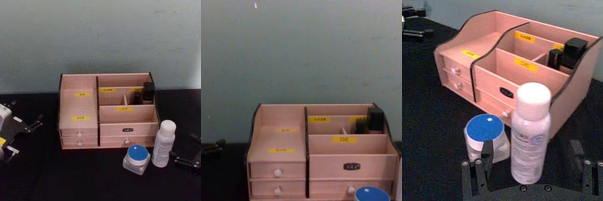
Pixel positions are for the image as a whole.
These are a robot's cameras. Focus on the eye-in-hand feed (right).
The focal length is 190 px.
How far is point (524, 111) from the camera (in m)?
0.187
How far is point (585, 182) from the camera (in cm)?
11.9
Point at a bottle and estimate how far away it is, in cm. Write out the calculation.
Pixel: (530, 135)
Edges: (510, 132), (548, 134)
Size in the image = sqrt((548 - 510)^2 + (134 - 132)^2) = 38 px
Real size: about 4.2 cm
Depth = focal length * real size / size in the image = 190 * 4.2 / 38 = 21.0 cm
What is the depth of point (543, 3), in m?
0.492
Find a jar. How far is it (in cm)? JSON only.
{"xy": [485, 135], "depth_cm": 25.6}
